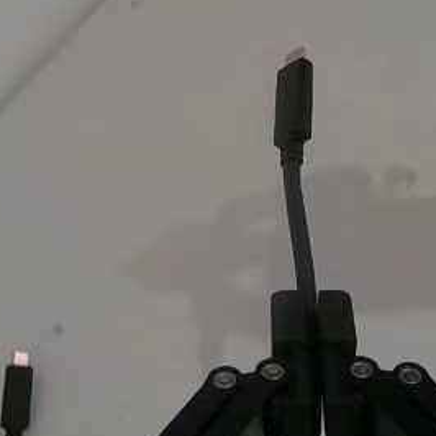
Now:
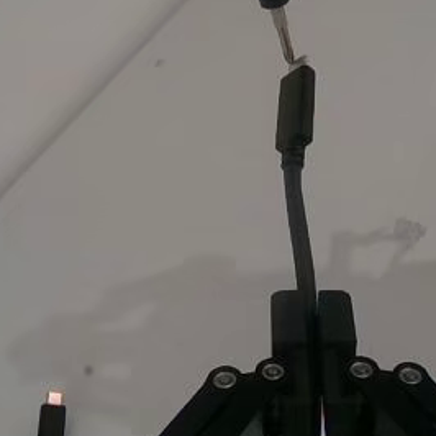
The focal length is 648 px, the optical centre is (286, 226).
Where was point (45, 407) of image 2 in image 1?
[10, 368]
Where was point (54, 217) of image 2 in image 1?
[23, 168]
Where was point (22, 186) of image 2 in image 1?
out of view
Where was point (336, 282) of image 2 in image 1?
[321, 233]
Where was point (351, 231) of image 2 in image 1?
[337, 179]
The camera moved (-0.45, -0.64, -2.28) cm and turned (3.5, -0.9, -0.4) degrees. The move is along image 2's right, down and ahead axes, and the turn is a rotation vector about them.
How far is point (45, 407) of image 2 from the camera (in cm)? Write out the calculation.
Match in image 1: (10, 368)
Lens distortion: small
With the camera's turn undone = (10, 368) rotated by (-3.5, 0.9, 0.4) degrees = (17, 407)
Disparity in x = 17 - 45 = -28 px
Pixels from centre = 17 - 286 = -269 px
Depth = (focal length · move right - pixels from centre · move ahead) / disparity = (648 · (-0.45) - (-269) · (-2.28)) / (-28) = (-291.6 - 613.32) / (-28) = -904.92 / (-28) = 32.3 cm
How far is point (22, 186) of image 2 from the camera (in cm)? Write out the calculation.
Match in image 1: out of view, so can't triangulate
Depth ≈ 47.8 cm
